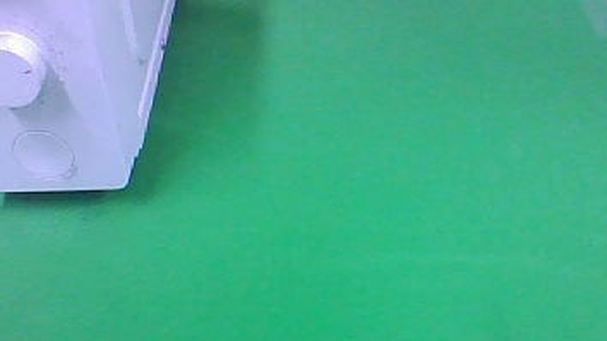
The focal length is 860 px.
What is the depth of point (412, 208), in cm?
53.1
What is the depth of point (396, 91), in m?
0.614
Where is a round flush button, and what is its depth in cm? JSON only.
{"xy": [43, 153], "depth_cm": 50.6}
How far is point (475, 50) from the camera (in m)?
0.644
